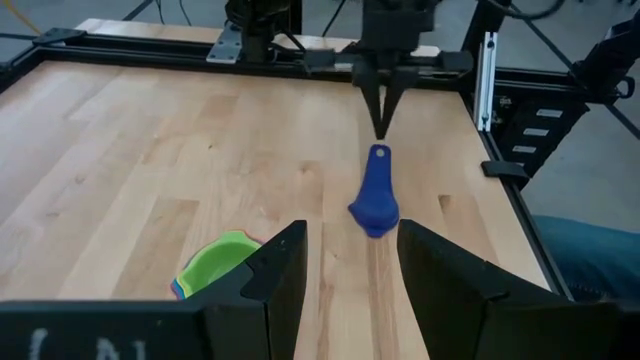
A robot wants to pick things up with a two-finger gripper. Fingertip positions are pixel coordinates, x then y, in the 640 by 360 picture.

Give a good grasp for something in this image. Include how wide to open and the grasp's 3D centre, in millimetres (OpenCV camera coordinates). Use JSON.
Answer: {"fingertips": [[337, 195], [406, 195]], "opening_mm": 81, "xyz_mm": [57, 14, 370]}

